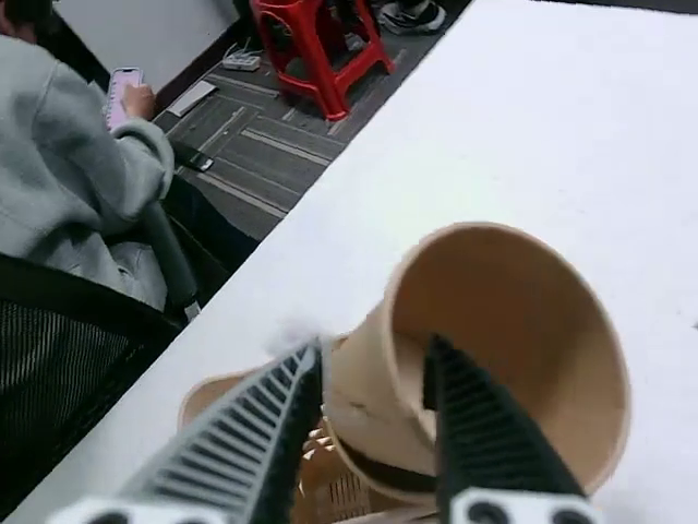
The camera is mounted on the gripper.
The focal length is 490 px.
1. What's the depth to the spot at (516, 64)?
approximately 51.8 cm
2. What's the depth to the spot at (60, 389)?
approximately 59.9 cm
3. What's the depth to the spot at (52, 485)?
approximately 41.4 cm
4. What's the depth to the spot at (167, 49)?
approximately 202.9 cm
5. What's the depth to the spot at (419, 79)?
approximately 55.9 cm
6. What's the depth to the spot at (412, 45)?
approximately 183.4 cm
